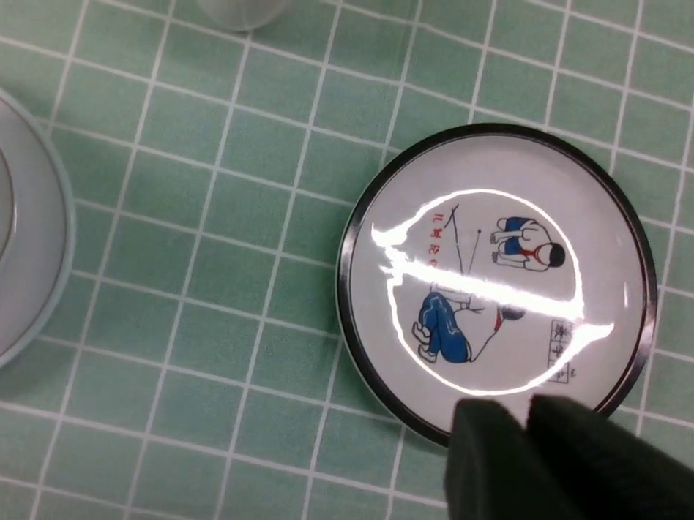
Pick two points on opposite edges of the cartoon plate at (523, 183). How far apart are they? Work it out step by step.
Real span ≈ 19.2 cm
Edges: (336, 307), (650, 251)
Span in pixels = sqrt((650 - 336)^2 + (307 - 251)^2) = 319 px
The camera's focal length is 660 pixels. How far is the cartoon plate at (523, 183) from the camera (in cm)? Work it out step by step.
Depth = focal length * real span / span in pixels = 660 * 19.2 / 319 = 39.7 cm
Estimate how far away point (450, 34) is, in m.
0.41
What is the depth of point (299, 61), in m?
0.40
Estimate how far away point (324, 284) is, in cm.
38.9
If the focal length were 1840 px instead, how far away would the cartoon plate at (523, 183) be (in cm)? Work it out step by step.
Depth = focal length * real span / span in pixels = 1840 * 19.2 / 319 = 110.7 cm
